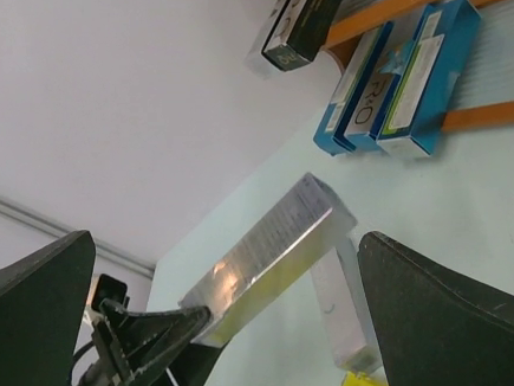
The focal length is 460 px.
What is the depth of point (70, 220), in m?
1.058
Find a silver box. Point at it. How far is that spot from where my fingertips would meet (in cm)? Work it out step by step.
Where the fingertips would meet: at (224, 242), depth ~ 14.9 cm
Silver box: at (308, 220), depth ~ 34.9 cm
Ahead = object depth - fingertip depth = 34.9 - 14.9 = 20.0 cm
Right of the fingertips ~ 6.2 cm
Down from the fingertips ~ 0.6 cm
Total distance = sqrt(ahead**2 + right**2 + down**2) = sqrt(20.0**2 + 6.2**2 + 0.6**2) = 20.9 cm
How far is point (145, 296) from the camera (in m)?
1.129
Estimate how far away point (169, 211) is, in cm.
101.8
